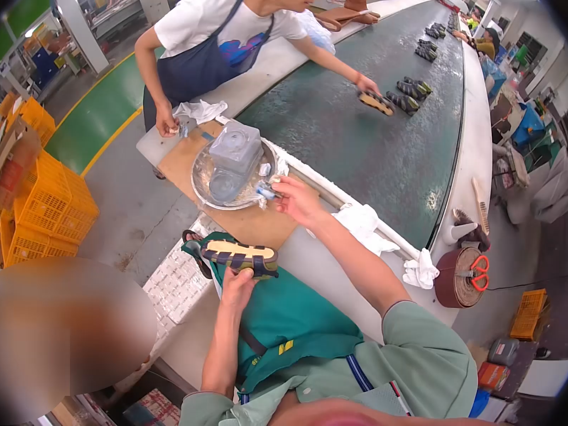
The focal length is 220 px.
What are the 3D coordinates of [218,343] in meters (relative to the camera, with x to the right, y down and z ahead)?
(-0.134, 0.272, 0.379)

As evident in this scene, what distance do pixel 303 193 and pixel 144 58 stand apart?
54.8 cm

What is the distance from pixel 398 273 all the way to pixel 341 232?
11.79 inches

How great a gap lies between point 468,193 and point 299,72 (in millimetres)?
881

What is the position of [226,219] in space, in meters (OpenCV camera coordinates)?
(-0.156, 0.017, 0.584)

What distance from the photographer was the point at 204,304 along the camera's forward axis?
2.994ft

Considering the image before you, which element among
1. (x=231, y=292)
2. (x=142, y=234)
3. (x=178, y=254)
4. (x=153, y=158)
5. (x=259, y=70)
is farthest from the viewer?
(x=142, y=234)

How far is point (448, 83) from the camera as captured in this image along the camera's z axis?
90.2 centimetres

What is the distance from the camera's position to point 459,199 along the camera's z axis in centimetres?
63.3

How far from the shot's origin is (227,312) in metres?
0.40

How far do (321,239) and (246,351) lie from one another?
0.30m

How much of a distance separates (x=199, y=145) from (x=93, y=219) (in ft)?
4.46

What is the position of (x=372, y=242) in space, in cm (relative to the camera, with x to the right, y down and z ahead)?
(25.1, 8.3, 57.5)

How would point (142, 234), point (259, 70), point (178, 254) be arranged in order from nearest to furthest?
point (259, 70) → point (178, 254) → point (142, 234)

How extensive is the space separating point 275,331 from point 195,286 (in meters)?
0.65

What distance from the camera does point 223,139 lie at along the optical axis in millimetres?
512

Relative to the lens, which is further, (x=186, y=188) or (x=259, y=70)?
(x=259, y=70)

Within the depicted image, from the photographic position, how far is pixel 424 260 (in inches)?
21.14

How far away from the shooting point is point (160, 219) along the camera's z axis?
1.34m

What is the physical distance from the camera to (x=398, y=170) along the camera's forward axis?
72.0 centimetres

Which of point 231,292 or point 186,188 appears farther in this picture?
point 186,188

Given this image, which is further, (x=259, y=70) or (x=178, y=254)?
(x=178, y=254)

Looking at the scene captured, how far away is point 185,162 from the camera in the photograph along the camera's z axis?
616mm
